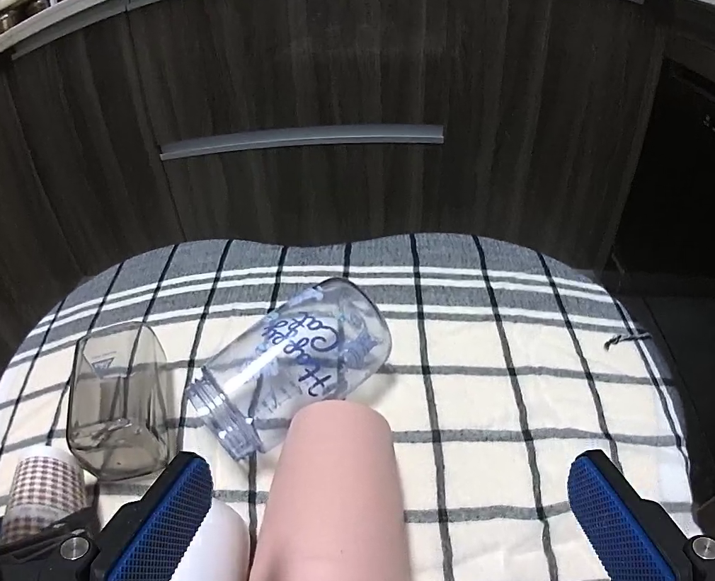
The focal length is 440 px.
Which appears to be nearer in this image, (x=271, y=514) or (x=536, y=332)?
(x=271, y=514)

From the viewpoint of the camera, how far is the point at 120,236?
3.258 feet

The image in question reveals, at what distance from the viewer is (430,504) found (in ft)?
0.745

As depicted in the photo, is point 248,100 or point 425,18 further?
point 248,100

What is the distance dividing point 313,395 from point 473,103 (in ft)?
2.281

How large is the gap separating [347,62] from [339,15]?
0.093m

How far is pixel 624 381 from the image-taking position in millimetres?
277

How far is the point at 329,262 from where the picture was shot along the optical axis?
0.400 m

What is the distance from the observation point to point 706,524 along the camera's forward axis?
0.433 m

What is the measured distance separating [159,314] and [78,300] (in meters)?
0.119

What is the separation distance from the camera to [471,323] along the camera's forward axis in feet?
1.089

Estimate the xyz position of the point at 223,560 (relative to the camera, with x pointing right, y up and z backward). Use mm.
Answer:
(-65, -122, -166)

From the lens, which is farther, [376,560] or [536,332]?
[536,332]

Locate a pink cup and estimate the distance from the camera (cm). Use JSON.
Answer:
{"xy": [334, 517], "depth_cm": 16.5}

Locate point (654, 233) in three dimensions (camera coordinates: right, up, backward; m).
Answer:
(0.557, 0.122, -0.682)

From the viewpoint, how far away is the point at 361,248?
16.30 inches

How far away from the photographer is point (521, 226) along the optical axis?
0.913m

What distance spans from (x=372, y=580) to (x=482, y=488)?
0.112 m
